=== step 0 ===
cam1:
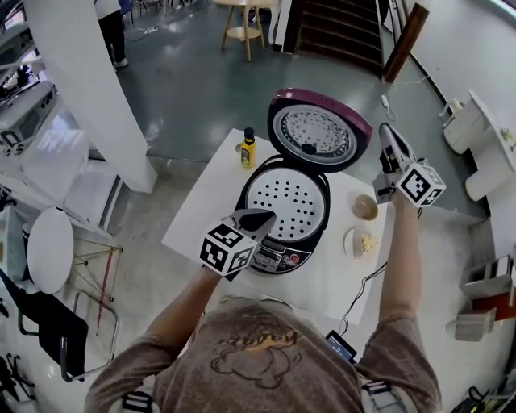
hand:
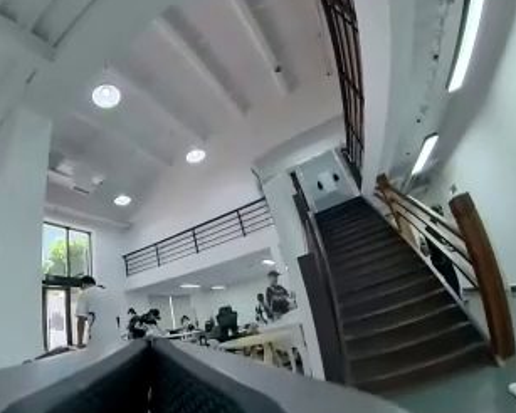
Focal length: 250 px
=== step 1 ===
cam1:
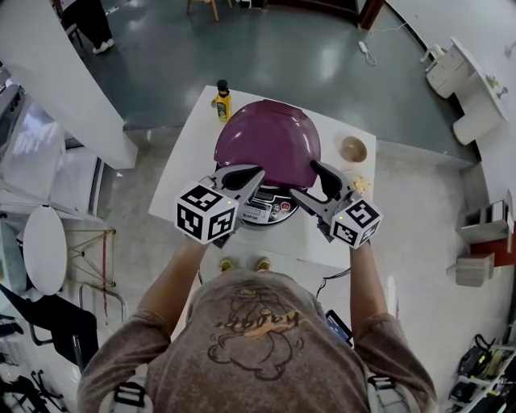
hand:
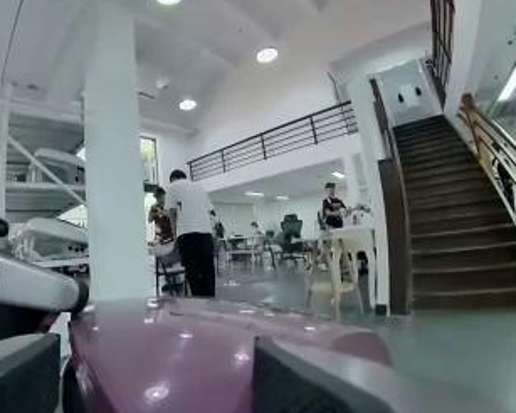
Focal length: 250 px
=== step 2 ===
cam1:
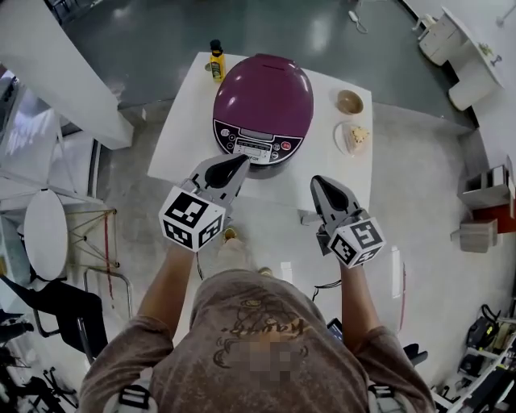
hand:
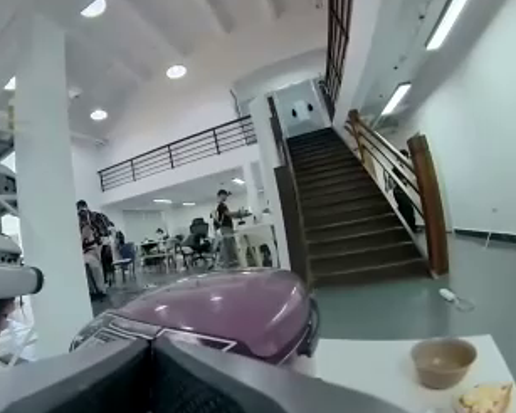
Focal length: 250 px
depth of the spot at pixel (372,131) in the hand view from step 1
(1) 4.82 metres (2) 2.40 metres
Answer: (2)
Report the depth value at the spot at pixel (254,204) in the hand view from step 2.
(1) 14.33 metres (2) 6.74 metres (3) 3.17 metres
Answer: (2)
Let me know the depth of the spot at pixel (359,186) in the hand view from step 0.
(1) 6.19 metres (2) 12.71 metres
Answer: (1)
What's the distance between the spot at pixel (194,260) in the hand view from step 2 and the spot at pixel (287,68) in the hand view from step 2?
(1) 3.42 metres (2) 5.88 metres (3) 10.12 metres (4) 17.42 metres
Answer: (2)
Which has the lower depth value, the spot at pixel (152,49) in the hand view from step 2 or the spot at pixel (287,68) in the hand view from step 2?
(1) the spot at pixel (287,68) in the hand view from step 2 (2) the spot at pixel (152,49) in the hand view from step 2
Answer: (2)
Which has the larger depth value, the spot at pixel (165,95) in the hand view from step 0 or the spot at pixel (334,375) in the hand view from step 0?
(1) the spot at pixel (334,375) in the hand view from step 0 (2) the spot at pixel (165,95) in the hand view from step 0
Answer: (2)
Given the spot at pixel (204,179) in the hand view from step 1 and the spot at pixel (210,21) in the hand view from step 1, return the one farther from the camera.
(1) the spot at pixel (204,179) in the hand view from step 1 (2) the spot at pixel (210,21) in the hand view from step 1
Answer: (1)
